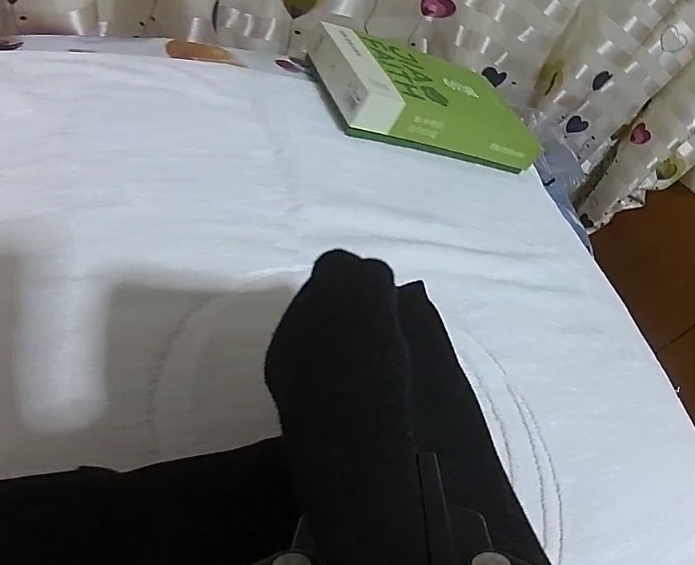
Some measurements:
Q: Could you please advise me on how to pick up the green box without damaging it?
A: Hold it gently by two opposite sides and lift it without squeezing hard enough to dent it.
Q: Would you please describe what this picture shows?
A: A black fabric item lies in front of the gripper on a white cloth-covered surface, with a green and white box and a patterned curtain behind it.
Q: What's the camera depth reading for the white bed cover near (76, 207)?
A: ~241 millimetres
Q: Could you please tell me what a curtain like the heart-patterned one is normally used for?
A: It is normally used to block light and give privacy.
